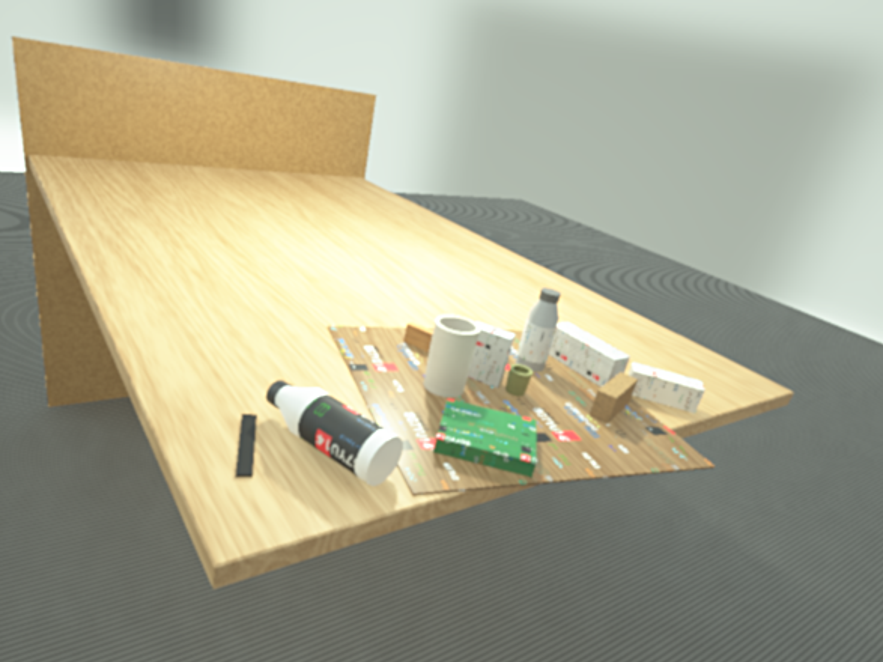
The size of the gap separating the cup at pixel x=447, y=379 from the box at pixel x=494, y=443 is 39 mm.
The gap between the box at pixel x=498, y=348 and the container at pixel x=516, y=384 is 7 mm.
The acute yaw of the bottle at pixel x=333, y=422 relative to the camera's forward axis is 59 degrees.
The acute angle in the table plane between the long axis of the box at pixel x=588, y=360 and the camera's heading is 42 degrees.
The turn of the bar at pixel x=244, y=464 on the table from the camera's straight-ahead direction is 18 degrees.
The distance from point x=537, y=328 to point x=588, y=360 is 101 mm.
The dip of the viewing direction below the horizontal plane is 22 degrees.
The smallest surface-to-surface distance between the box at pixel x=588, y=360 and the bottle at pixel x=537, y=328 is 39 mm.
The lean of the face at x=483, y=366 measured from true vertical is 0 degrees.
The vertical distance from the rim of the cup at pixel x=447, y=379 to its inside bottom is 86 mm.
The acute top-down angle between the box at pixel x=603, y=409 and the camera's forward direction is 30 degrees.
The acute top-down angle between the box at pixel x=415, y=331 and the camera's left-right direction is 30 degrees.
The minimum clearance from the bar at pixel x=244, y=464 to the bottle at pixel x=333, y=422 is 18 mm.
